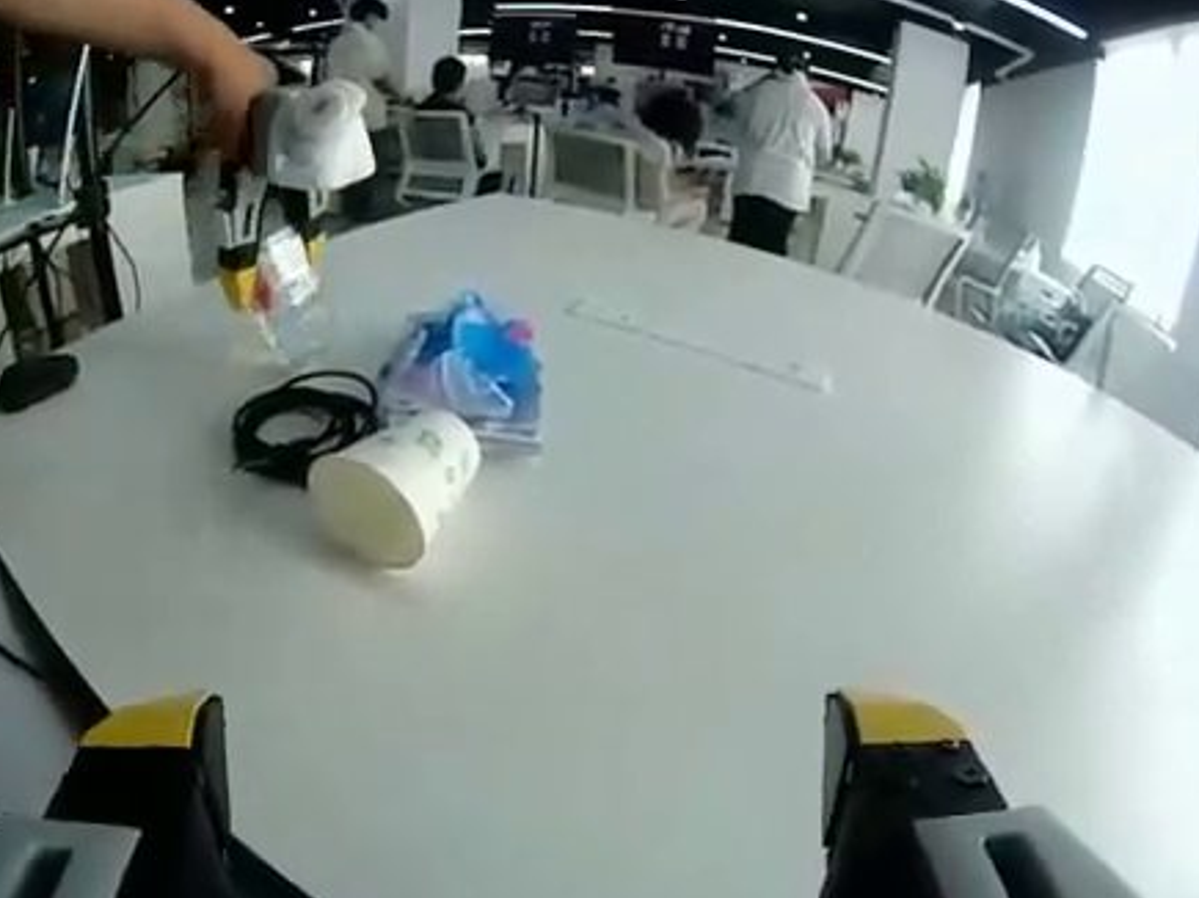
The camera sees the cup at (384, 491) at a depth of 285 mm.
The longest measurement of the cup at (384, 491) is around 97 mm.
